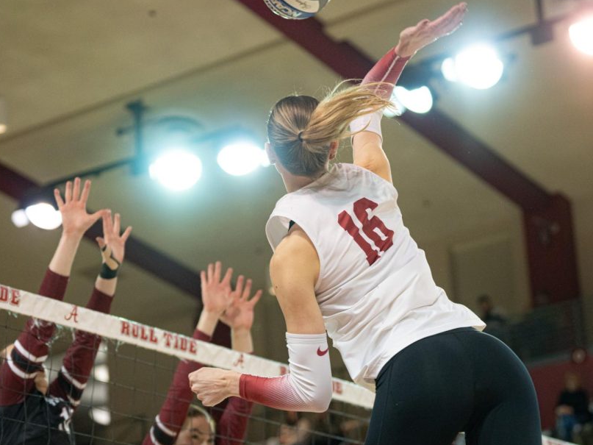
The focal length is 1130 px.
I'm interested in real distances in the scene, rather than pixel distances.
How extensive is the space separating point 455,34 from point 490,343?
39.4 feet

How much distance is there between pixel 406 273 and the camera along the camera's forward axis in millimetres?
3087

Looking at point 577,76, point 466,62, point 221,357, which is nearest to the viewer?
point 221,357

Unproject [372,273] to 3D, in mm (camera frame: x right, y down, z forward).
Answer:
(205, 140, 3082)

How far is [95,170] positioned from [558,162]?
756 cm

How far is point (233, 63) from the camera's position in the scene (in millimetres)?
15046

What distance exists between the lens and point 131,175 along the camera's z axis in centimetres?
1731

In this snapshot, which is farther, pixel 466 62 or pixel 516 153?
pixel 516 153

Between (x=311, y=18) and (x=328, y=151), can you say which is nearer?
(x=328, y=151)

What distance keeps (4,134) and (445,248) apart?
9045mm

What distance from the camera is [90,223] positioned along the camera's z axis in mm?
5031

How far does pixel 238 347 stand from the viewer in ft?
19.8

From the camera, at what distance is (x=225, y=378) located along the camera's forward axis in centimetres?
316

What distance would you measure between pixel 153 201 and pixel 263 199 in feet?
6.00

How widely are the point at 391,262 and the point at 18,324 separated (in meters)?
15.4

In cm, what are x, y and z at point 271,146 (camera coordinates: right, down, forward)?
(-7, -21, 320)

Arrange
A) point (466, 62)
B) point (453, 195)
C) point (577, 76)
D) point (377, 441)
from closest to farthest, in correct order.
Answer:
point (377, 441), point (466, 62), point (577, 76), point (453, 195)

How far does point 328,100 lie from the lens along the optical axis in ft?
10.2

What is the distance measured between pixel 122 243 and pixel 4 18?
8.92 metres

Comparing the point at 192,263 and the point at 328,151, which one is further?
the point at 192,263

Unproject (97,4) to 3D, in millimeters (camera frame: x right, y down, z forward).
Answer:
(-2362, -2589, 13406)

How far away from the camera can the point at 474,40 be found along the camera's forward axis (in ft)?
44.3

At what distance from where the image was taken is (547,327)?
19086 millimetres
